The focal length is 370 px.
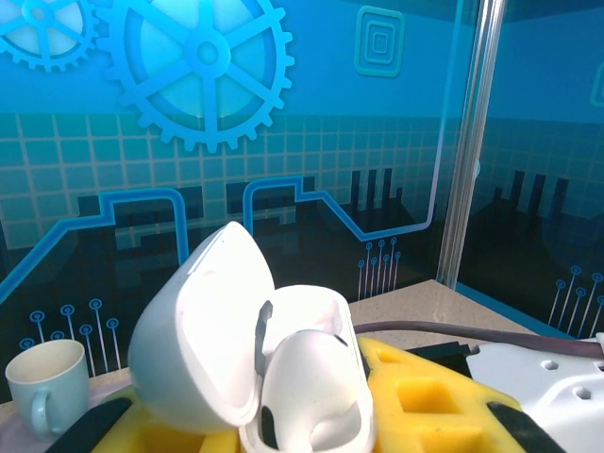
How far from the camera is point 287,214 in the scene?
0.69 meters

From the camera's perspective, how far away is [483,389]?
0.210 ft

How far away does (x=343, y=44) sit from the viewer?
649mm

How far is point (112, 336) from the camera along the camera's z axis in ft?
1.91

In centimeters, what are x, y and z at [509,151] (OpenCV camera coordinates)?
(45.2, -16.3, 79.5)

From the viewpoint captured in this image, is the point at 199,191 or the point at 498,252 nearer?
the point at 199,191

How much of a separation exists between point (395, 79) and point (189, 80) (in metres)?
0.41

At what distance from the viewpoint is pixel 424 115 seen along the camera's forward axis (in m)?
0.79

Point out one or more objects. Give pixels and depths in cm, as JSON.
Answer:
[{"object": "white charging case", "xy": [200, 344], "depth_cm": 4.9}]

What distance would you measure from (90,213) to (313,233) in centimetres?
38.9

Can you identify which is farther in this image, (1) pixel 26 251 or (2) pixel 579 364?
(1) pixel 26 251

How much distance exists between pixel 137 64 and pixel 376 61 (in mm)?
424

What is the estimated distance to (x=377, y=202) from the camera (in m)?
0.80

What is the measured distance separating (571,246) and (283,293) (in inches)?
32.24

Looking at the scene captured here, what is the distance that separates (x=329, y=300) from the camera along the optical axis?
0.10m

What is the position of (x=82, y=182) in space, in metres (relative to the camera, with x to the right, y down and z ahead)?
(-0.304, -0.060, 0.504)

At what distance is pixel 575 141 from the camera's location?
2.250 feet

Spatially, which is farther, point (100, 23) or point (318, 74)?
point (318, 74)
